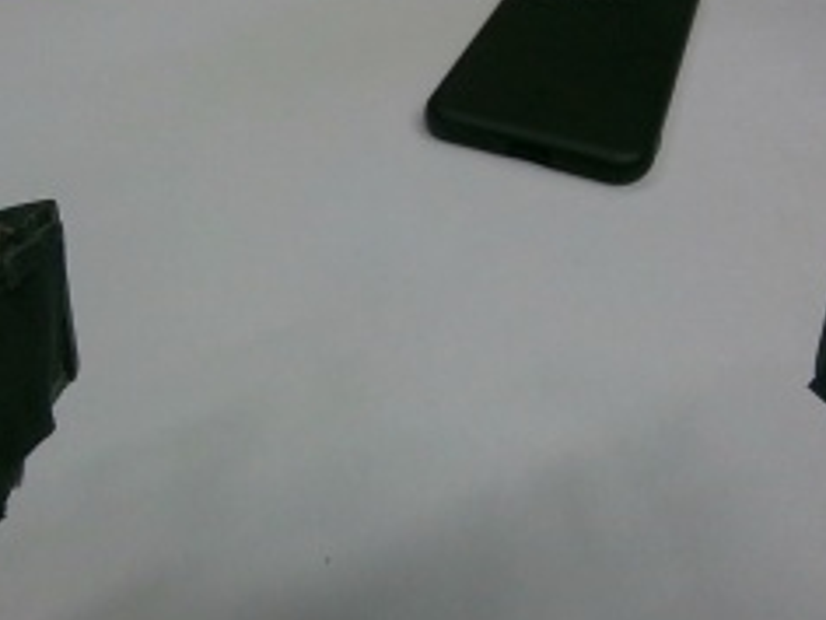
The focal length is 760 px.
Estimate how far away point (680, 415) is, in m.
0.179
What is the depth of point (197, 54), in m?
0.306
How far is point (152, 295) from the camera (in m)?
0.209
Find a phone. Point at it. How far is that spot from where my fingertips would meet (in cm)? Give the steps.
Where the fingertips would meet: pixel (439, 258), depth ≈ 11.4 cm
Phone: pixel (551, 96), depth ≈ 26.3 cm
Ahead = object depth - fingertip depth = 26.3 - 11.4 = 14.9 cm
Right of the fingertips ≈ 5.1 cm
Down from the fingertips ≈ -4.6 cm
Straight-line distance = √(ahead² + right² + down²) = √(14.9² + 5.1² + (-4.6)²) = 16.4 cm
